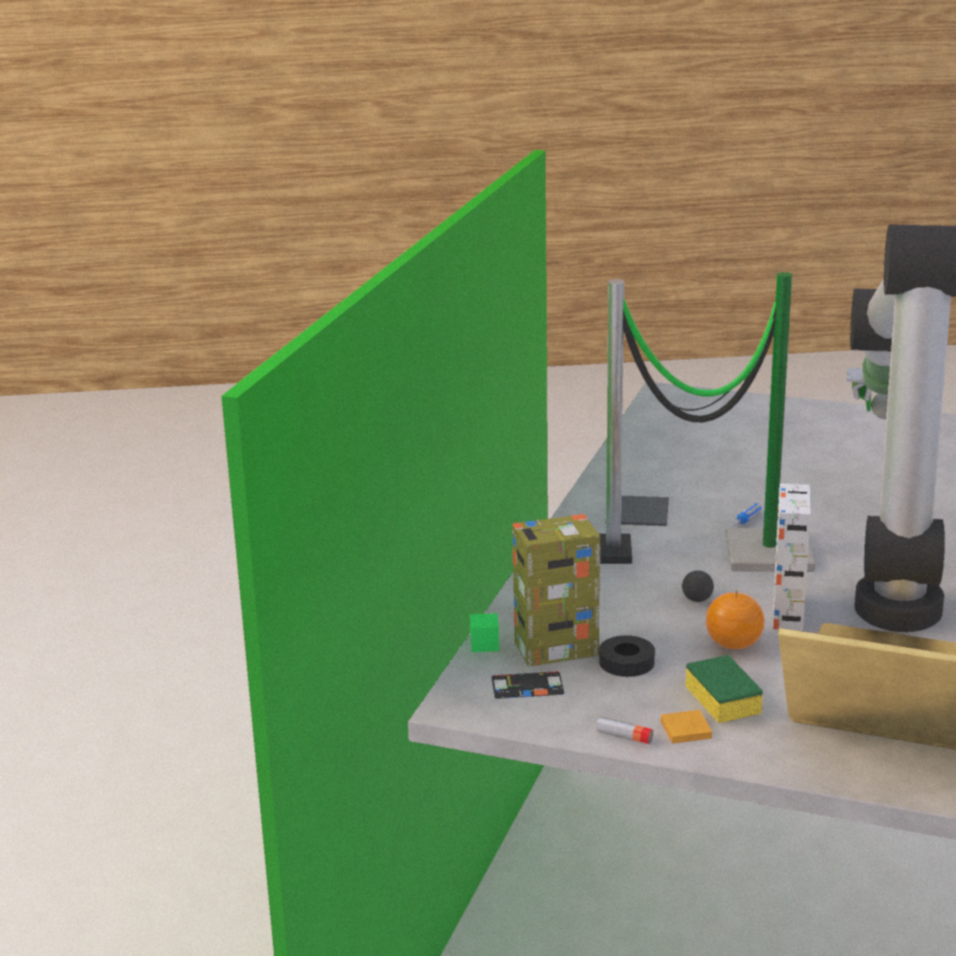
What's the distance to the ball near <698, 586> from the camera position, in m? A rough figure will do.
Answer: Around 2.2 m
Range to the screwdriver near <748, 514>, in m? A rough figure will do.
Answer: Around 2.5 m
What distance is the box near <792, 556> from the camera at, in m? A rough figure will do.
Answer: Around 2.1 m
